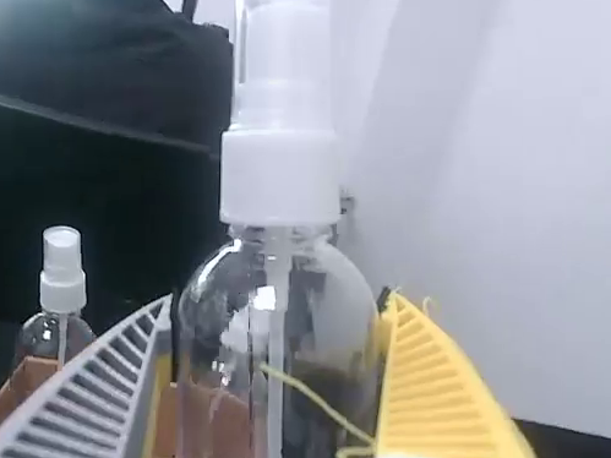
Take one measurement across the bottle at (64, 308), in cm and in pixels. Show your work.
Actual size ≈ 6.1 cm
Opposite edges: (52, 359), (80, 243)
Size in pixels = √((80 − 52)² + (359 − 243)²) = 119 px
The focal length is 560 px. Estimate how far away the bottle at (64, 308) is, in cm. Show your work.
Distance from the camera = focal length × actual size ÷ size in pixels = 560 × 6.1 ÷ 119 = 28.7 cm
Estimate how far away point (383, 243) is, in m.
1.670
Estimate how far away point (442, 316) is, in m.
1.489
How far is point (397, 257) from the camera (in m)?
1.651
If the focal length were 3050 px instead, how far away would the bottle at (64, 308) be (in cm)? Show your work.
Distance from the camera = focal length × actual size ÷ size in pixels = 3050 × 6.1 ÷ 119 = 156.3 cm
